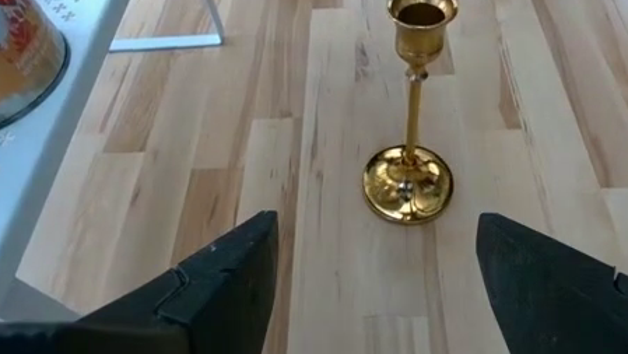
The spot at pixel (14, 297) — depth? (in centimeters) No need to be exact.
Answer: 18 cm
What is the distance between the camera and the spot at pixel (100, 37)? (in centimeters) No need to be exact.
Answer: 23 cm
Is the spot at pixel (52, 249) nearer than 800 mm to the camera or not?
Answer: yep
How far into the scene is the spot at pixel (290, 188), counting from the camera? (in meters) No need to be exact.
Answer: 0.35 m
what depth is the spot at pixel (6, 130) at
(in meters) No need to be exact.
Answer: 0.20 m
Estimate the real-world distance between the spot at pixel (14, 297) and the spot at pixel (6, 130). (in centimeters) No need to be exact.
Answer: 7 cm
